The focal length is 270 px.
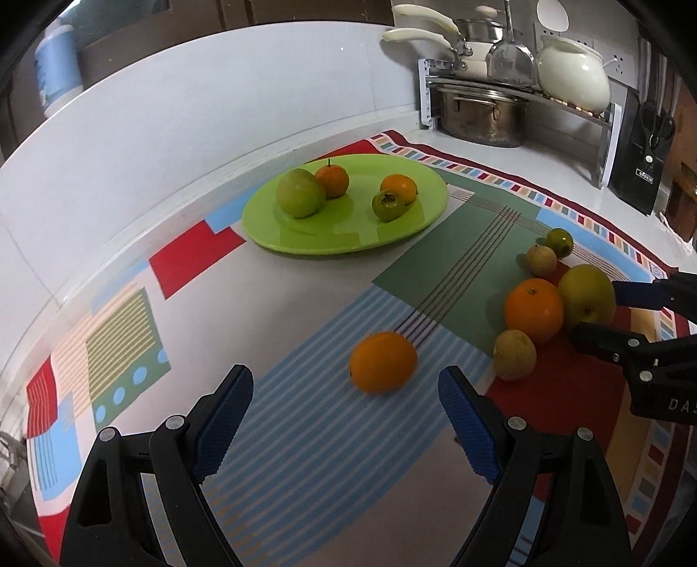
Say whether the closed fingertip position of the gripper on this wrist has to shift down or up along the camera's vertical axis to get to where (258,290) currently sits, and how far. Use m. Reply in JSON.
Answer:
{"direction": "up", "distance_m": 0.039}

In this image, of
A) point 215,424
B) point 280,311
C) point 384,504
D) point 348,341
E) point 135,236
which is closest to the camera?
point 215,424

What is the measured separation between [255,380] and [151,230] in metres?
0.239

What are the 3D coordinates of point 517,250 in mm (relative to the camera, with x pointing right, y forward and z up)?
(154, 202, 41)

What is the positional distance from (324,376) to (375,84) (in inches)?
19.41

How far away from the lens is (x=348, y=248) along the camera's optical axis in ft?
0.653

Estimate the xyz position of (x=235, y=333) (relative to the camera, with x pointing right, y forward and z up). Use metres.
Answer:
(-0.081, 0.184, -0.028)

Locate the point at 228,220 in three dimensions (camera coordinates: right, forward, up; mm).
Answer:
(-140, 291, 91)

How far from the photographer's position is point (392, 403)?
13.7 cm

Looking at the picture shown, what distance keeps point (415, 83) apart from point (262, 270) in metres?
0.536

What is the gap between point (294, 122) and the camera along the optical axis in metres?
0.328

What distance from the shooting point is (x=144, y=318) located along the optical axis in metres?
0.210

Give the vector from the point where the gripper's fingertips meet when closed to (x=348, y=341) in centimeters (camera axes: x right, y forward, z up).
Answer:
(0.2, 3.7, 0.6)

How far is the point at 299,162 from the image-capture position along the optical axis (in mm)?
352

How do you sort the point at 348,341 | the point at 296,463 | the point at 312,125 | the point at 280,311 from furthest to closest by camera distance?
the point at 312,125
the point at 280,311
the point at 348,341
the point at 296,463

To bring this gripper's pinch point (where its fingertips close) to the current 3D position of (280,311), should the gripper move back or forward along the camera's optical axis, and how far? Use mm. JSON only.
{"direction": "forward", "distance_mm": 63}

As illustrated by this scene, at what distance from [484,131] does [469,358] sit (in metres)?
0.463

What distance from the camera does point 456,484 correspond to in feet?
0.329

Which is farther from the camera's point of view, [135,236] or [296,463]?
[135,236]

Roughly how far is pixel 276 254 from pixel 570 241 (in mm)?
275

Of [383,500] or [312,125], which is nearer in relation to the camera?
[383,500]

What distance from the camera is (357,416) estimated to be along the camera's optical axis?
134 millimetres

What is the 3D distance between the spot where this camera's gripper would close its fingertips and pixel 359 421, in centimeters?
3.3

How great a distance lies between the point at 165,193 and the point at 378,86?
40.7cm

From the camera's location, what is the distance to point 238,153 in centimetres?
29.8

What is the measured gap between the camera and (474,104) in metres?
0.353
